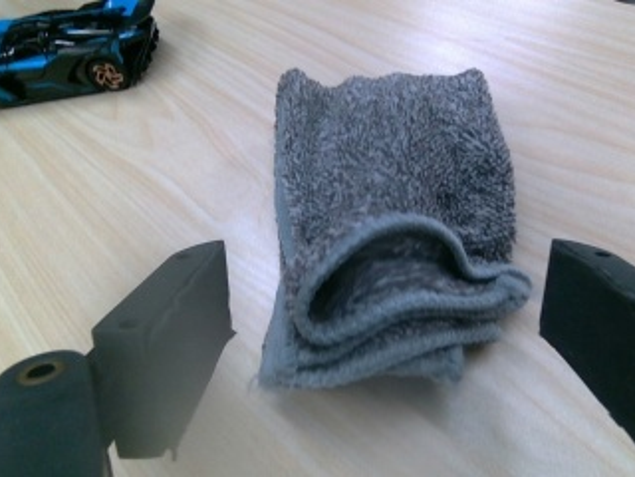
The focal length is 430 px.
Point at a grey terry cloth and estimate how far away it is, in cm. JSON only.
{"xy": [399, 285], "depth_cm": 11.4}
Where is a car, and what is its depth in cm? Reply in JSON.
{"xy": [56, 54], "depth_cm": 25.1}
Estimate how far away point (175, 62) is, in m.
0.276
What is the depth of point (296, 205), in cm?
15.6
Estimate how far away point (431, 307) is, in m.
0.113
